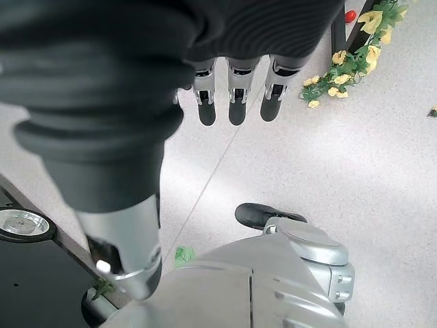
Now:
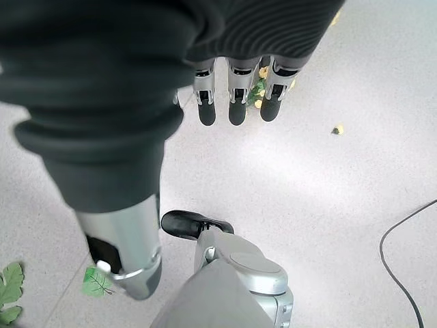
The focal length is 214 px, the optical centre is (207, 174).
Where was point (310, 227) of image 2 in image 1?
[400, 224]
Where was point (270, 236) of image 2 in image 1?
[349, 232]
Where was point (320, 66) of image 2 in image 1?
[409, 40]
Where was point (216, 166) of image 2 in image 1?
[286, 160]
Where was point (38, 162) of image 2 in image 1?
hidden
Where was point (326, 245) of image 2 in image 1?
[421, 246]
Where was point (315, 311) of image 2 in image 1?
[405, 317]
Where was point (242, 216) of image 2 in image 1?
[316, 211]
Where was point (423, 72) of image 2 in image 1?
out of view
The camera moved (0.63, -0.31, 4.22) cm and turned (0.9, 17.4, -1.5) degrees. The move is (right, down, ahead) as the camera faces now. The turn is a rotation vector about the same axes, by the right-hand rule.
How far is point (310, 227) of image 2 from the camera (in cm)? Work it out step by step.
Match in image 1: (400, 224)
Lens distortion: small
Without the rotation = (400, 224) rotated by (-0.9, -17.4, 1.5) degrees = (305, 221)
Shift in y = 221 − 227 = -6 px, too small to triangulate
Depth ≈ 59.2 cm
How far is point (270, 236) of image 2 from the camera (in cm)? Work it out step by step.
Match in image 1: (349, 232)
Lens distortion: small
Without the rotation = (349, 232) rotated by (-0.9, -17.4, 1.5) degrees = (268, 230)
Shift in y = 230 − 236 = -6 px, too small to triangulate
Depth ≈ 58.4 cm
